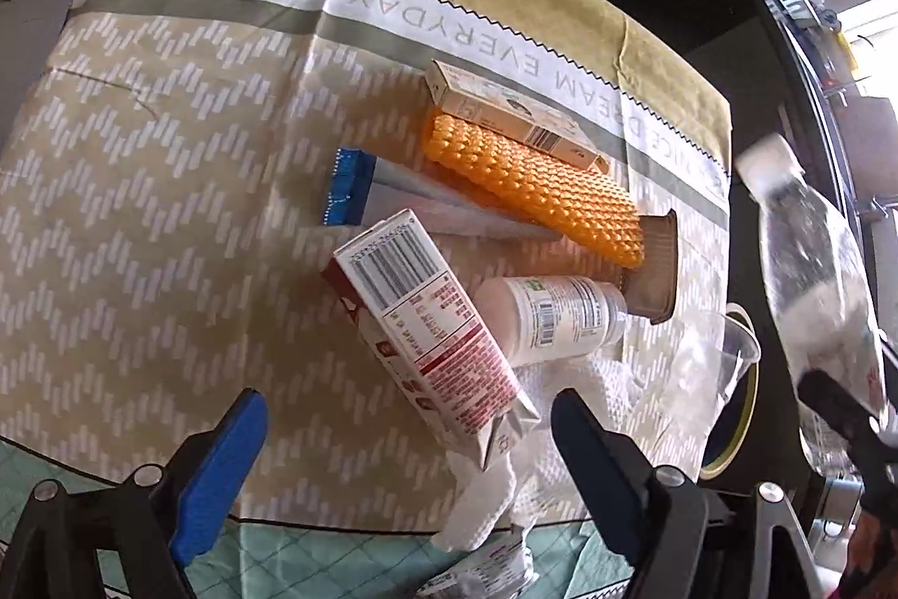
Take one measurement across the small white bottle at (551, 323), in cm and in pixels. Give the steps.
Actual size ≈ 4.3 cm
Edge pixels: (544, 276), (558, 360)
Size in the image = √((558 − 544)² + (360 − 276)²) = 85 px
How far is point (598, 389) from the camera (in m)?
0.215
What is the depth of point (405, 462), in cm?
20.3
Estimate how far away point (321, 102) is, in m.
0.199
